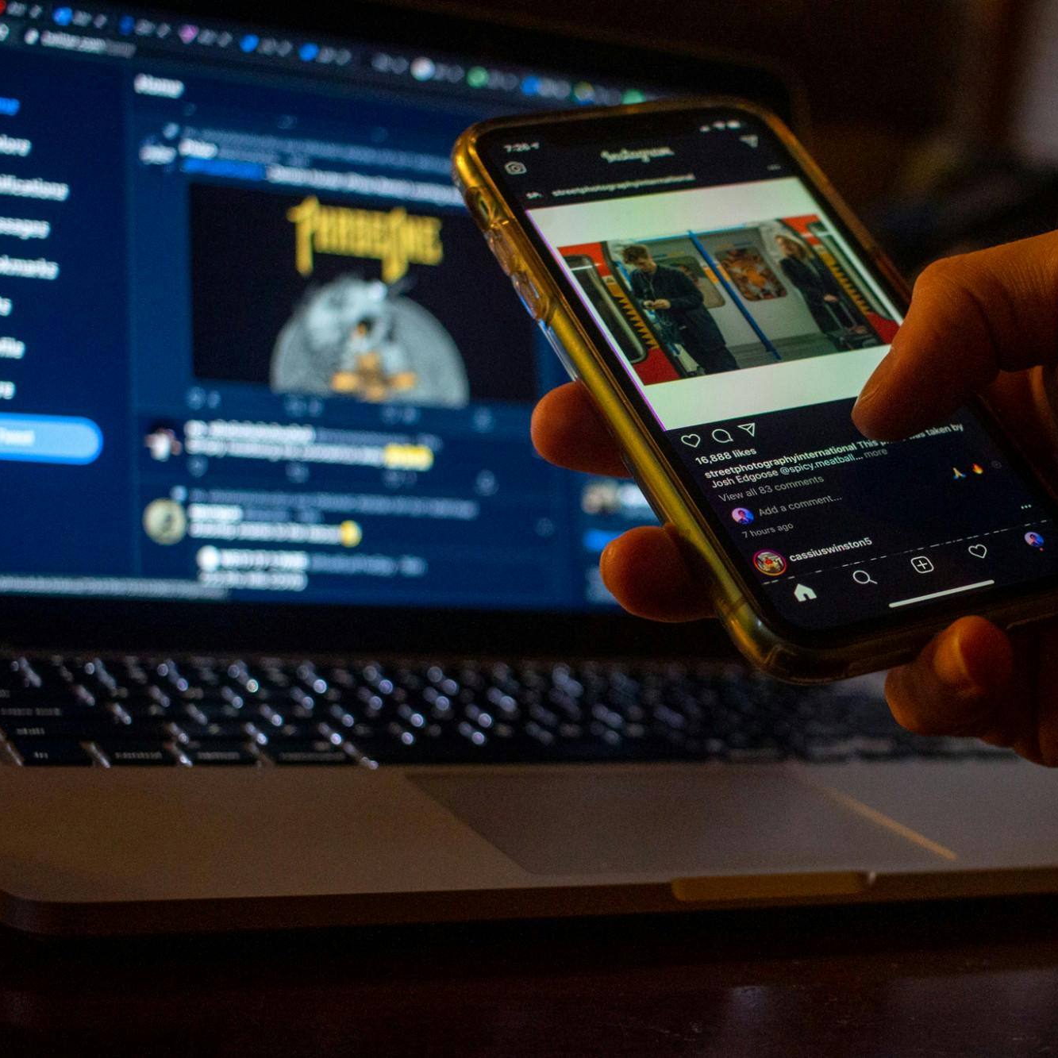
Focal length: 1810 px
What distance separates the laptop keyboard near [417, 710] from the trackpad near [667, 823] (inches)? Straight line: 3.2 inches.
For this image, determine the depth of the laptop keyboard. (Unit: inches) It's about 17.0 inches away.
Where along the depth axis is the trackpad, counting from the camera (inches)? About 14.9 inches from the camera.
